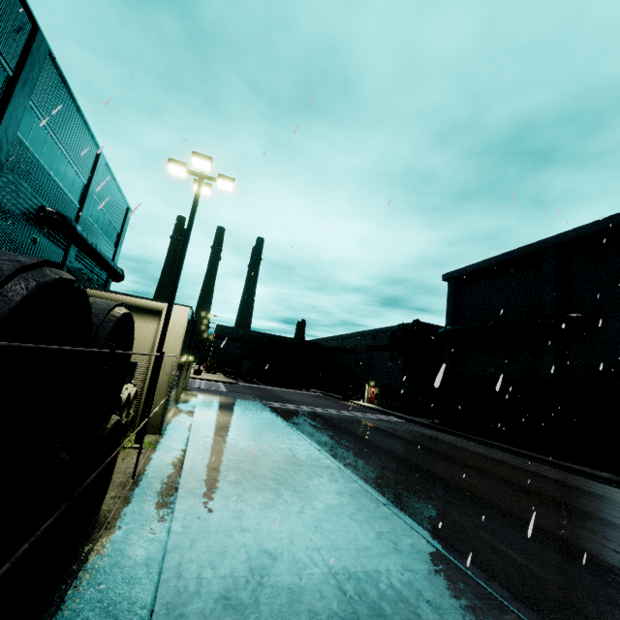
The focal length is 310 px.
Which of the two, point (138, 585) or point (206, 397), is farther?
point (206, 397)

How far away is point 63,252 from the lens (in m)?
18.5

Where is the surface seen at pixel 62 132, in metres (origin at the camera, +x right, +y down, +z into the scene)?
(-12.72, -9.13, 15.93)

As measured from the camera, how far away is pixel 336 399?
154ft

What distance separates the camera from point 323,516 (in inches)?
266

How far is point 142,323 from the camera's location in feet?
40.7

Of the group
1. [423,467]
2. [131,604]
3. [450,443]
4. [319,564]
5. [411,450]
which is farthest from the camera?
[450,443]

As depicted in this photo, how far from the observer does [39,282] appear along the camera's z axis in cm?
225

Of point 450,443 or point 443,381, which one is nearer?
point 450,443

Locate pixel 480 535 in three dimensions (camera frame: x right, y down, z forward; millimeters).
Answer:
(4227, 5568, 7664)

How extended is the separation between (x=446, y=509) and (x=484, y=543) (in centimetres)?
186

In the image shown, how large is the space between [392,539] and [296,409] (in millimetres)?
21819

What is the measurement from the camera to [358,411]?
112 ft

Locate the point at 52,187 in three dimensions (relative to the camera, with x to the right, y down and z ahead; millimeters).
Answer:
(-13366, -6368, 16109)

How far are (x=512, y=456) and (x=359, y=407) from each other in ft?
68.7

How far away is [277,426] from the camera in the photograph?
53.8 feet

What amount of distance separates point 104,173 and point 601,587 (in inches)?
1162

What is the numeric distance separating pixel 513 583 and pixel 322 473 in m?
5.23

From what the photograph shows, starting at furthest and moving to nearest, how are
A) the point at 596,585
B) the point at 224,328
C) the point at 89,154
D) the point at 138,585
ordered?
the point at 224,328 > the point at 89,154 > the point at 596,585 > the point at 138,585

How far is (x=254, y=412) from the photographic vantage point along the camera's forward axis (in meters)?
20.2

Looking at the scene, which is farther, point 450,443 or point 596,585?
point 450,443

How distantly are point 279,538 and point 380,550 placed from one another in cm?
188

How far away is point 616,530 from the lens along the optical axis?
9438mm
